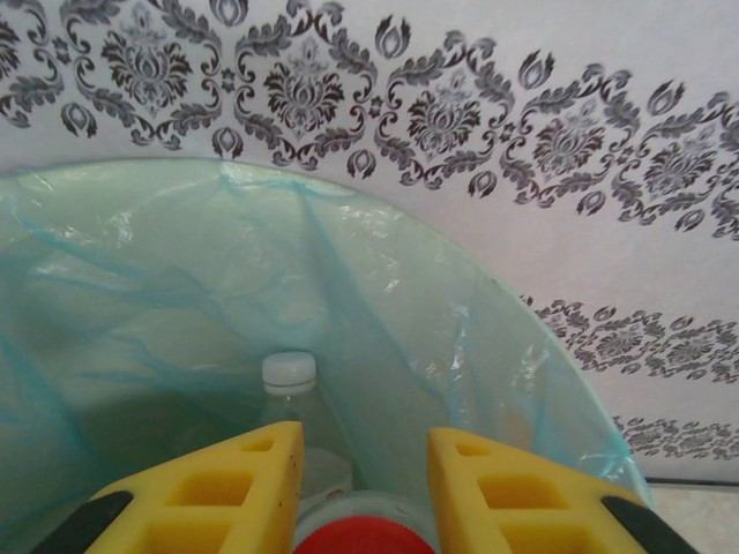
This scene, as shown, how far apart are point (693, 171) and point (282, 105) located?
0.642ft

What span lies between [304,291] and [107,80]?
0.390 ft

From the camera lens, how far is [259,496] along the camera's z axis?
64 millimetres

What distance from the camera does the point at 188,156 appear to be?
0.201m

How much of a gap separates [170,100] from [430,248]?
0.126 meters

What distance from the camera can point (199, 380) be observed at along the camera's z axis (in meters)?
0.237

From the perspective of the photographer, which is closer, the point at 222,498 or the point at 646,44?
the point at 222,498

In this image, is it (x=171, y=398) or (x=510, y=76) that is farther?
(x=171, y=398)

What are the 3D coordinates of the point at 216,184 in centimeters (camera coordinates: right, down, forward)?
(-6.4, -4.3, 20.1)

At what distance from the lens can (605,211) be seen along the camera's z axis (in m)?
0.233

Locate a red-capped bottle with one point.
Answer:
(364, 537)

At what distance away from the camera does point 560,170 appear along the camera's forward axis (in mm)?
214

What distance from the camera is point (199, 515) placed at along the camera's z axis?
0.198 feet

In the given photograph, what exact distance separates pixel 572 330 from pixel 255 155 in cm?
23.3

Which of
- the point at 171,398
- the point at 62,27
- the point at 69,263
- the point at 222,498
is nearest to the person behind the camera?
the point at 222,498

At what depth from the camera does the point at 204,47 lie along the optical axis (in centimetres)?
16.8

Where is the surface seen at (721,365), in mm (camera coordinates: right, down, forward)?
(275, 65, 344)

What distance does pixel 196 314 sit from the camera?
0.223 meters

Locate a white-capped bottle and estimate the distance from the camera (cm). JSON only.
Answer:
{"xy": [290, 374], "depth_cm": 23.4}
